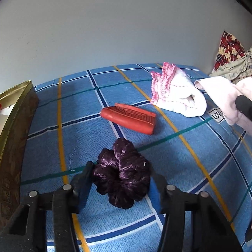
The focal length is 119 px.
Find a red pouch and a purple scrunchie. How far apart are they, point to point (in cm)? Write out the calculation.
Red pouch: at (129, 118), depth ≈ 15.4 cm
Purple scrunchie: at (122, 172), depth ≈ 9.5 cm
Difference across the image ≈ 5.3 cm
Depth difference = 15.4 − 9.5 = 5.9 cm
Total distance = √(difference across the image² + depth difference²) = √(5.3² + 5.9²) = 7.9 cm
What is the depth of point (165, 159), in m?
0.13
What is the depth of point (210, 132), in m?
0.16
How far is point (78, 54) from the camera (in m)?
0.26
